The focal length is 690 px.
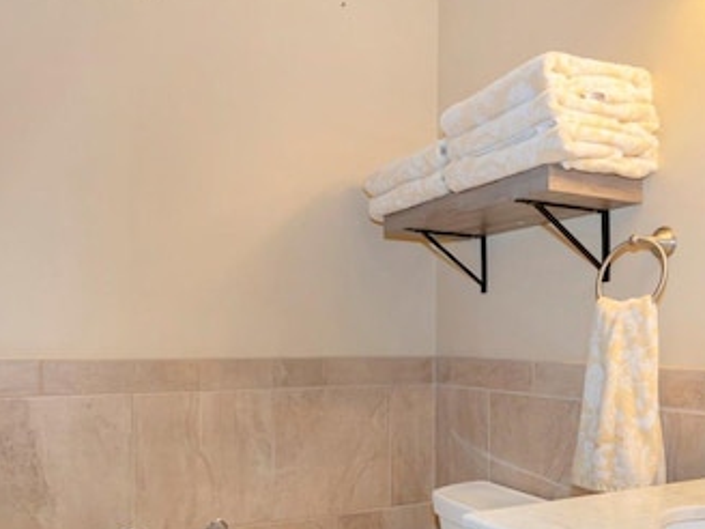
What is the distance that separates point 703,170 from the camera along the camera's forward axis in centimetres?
131

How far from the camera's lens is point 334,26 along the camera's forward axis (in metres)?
2.06

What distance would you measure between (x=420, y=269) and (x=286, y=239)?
1.41ft

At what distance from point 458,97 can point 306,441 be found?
1.09m

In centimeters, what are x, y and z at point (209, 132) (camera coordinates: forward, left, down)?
(186, 36, -33)

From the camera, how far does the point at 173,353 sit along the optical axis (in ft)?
5.73

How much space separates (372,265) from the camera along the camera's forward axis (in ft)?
6.69

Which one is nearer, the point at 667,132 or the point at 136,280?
the point at 667,132

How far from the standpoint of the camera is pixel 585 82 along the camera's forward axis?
4.36ft

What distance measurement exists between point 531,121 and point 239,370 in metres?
0.97

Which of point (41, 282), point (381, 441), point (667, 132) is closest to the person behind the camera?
point (667, 132)

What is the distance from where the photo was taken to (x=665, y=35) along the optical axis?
55.8 inches

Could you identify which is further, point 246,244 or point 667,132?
point 246,244

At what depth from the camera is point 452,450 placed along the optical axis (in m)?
1.96

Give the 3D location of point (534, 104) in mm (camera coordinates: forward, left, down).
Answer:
(1307, -338, -291)

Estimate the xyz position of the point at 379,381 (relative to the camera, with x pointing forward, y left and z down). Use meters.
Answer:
(1.99, -0.08, 0.34)

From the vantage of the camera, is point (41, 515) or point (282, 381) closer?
point (41, 515)

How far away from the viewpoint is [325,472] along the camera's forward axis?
6.15 feet

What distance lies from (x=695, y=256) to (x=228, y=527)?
1.27m

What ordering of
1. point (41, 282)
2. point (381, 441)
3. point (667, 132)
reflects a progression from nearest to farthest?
point (667, 132), point (41, 282), point (381, 441)

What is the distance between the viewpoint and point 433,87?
2.19m

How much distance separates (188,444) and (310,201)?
73 centimetres

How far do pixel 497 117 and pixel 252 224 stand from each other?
0.75 meters
